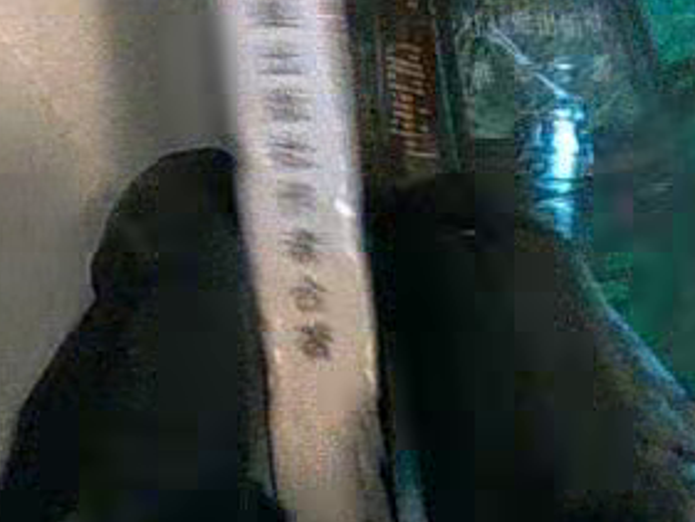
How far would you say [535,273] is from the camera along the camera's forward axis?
2.87 inches

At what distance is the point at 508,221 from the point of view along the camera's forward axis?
77 millimetres

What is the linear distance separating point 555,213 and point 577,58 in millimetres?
19

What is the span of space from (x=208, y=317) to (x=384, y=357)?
0.016 m

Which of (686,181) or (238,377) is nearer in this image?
(238,377)

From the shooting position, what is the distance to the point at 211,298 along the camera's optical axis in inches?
2.77

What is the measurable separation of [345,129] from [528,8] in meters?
0.049

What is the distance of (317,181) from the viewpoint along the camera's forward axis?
0.252ft

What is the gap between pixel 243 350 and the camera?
0.068 m

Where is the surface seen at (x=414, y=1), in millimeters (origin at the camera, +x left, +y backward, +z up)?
(-7, -108, 28)

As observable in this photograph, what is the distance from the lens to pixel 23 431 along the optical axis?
6.6cm

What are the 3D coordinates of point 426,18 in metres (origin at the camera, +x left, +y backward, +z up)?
(-0.008, -0.109, 0.026)

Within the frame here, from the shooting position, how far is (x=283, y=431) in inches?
3.08

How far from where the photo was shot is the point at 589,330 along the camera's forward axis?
7.0 cm

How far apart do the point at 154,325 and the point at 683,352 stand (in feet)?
0.262

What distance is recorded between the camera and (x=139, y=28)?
0.356ft

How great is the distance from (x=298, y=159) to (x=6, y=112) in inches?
1.65

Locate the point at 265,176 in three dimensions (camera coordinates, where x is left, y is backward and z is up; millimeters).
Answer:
(6, -77, 6)

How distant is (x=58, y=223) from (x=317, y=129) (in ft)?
0.129

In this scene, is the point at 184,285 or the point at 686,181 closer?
the point at 184,285
